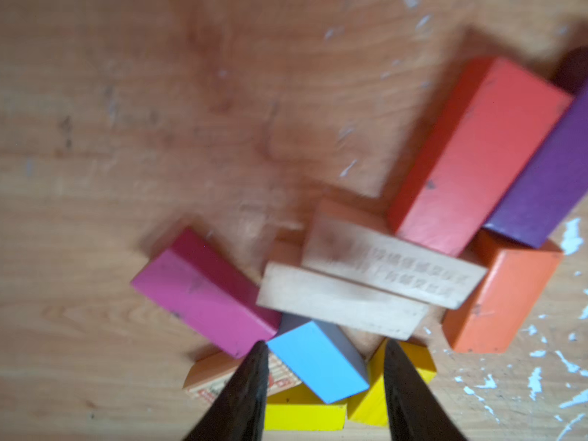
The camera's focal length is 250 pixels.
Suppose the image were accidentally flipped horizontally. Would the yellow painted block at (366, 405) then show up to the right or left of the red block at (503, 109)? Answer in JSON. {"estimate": "right"}
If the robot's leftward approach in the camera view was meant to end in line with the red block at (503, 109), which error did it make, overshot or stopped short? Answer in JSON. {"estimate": "overshot"}
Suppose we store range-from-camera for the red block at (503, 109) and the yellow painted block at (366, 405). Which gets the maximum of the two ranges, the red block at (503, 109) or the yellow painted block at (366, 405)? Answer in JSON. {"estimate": "the yellow painted block"}
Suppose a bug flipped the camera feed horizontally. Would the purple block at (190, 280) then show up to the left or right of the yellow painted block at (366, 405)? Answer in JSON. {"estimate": "right"}
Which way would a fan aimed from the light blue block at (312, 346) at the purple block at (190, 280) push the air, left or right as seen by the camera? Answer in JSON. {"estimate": "left"}
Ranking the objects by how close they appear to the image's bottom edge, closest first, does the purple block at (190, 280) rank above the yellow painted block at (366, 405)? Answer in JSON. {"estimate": "no"}
